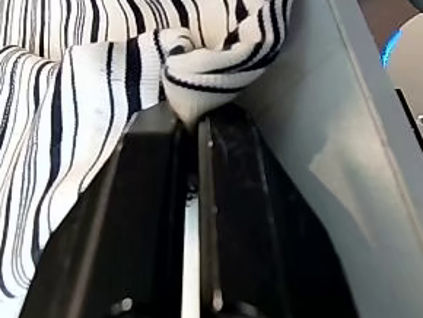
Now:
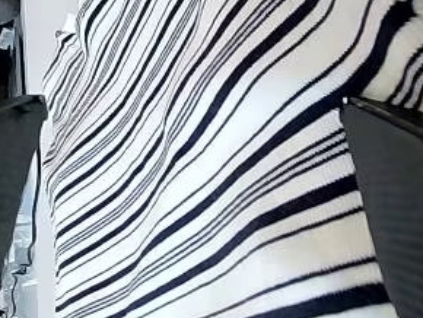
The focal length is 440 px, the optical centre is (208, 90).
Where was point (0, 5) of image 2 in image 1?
out of view
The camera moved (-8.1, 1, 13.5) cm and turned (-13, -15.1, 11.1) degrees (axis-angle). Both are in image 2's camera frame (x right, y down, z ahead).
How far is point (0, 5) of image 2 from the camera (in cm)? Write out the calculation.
In image 1: out of view, so can't triangulate
Depth ≈ 86.3 cm
